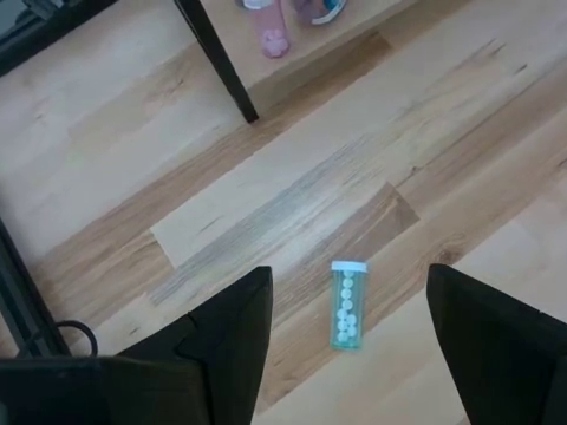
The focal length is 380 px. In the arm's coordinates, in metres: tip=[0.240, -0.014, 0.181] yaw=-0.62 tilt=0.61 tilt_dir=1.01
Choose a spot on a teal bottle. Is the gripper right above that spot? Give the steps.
Teal bottle: pixel (345, 303)
Going straight down, the gripper lands at: (339, 303)
Error right in the picture ~ 0.005 m
Error up in the picture ~ 0.000 m
Picture right, in the arm's axes = (cos(yaw), sin(yaw)) = (cos(-0.62), sin(-0.62)) = (0.814, -0.581)
Picture up, in the arm's axes = (-sin(yaw), cos(yaw)) = (0.581, 0.814)
Move = error right * picture right + error up * picture up = 0.005 * (0.814, -0.581) + 0.000 * (0.581, 0.814) = (0.004, -0.003) m
Target = tip + move = (0.240, -0.014) + (0.004, -0.003) = (0.244, -0.017) m
Distance to move = sqrt(0.004**2 + (-0.003)**2) = 0.005 m
Lined up (within 0.02 m)? 0.005 < 0.02, so yes
